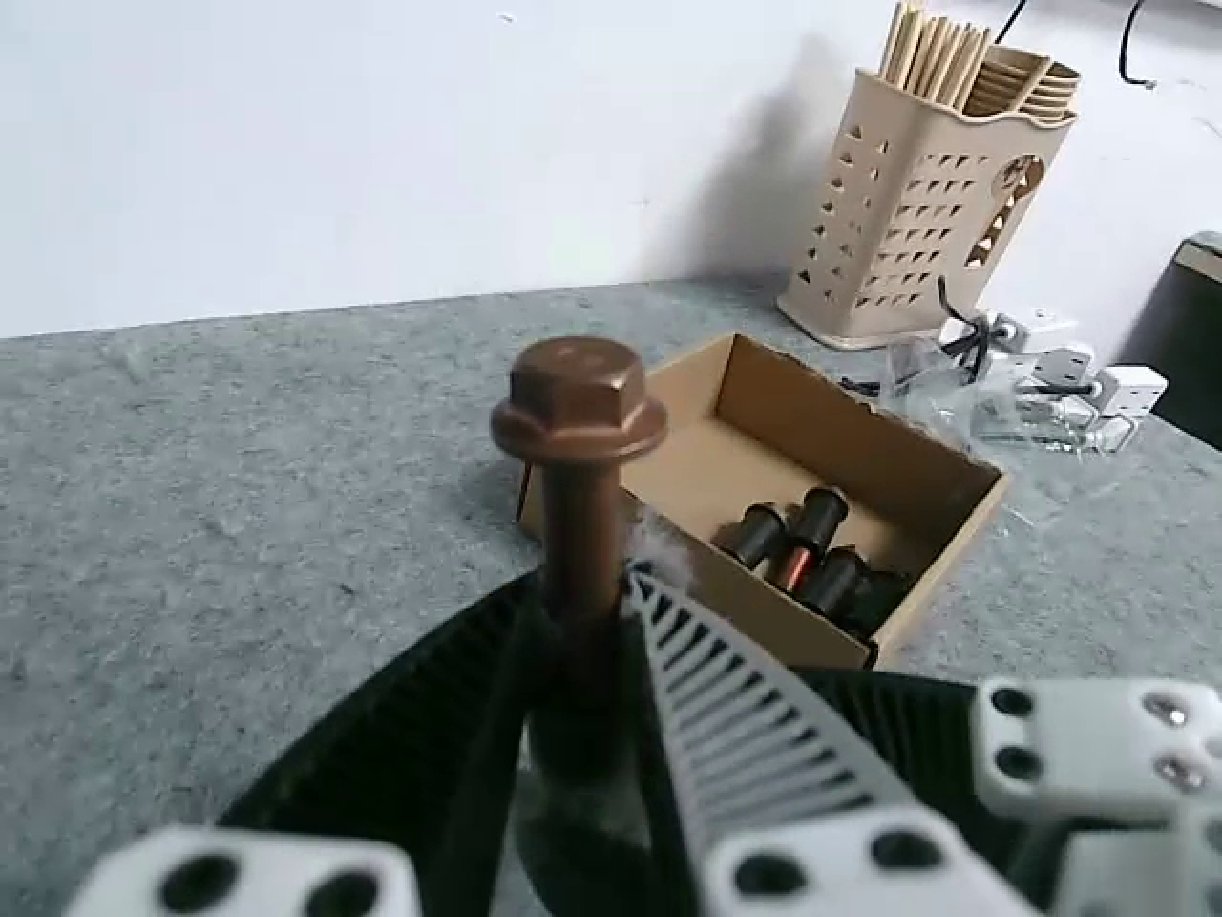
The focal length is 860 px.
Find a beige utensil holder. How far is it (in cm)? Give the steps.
Location: (934, 190)
Opposite edges: (878, 344), (960, 113)
Apparent size = sqrt((960 - 878)^2 + (344 - 113)^2) = 245 px
Real size: about 14.5 cm
Distance = focal length * real size / apparent size = 860 * 14.5 / 245 = 50.9 cm
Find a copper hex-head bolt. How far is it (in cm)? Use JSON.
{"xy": [581, 409], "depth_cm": 10.3}
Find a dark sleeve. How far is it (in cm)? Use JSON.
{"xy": [568, 734], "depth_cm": 12.4}
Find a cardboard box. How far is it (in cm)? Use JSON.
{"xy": [948, 554], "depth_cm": 30.5}
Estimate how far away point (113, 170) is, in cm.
37.6
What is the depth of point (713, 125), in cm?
54.3
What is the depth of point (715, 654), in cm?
10.2
